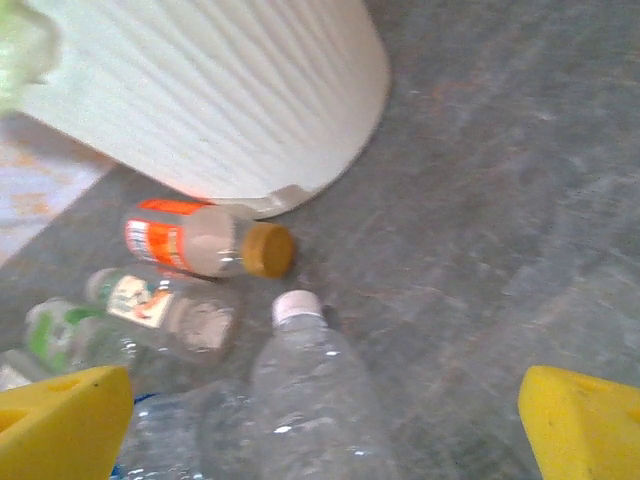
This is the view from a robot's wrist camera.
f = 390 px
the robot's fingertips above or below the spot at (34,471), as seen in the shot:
above
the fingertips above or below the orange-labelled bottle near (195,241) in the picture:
below
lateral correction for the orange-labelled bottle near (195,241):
left
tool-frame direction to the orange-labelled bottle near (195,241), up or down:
down
